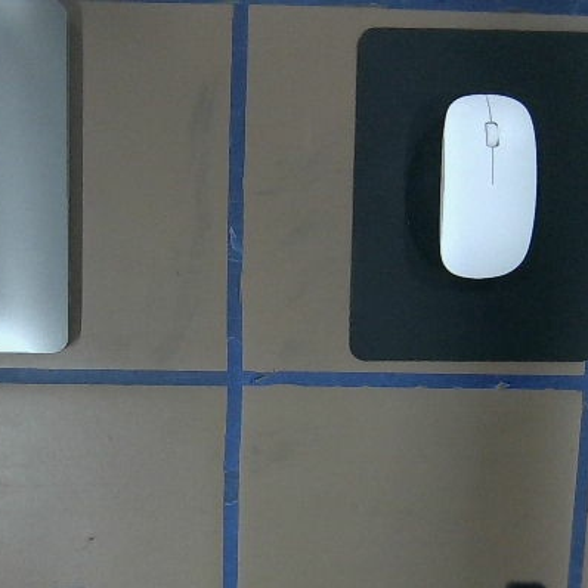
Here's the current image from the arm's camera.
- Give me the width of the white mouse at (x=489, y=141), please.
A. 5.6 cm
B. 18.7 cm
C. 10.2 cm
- A
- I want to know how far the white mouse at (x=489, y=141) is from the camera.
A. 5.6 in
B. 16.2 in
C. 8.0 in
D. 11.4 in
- B
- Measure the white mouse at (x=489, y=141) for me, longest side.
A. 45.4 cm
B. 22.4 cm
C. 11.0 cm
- C
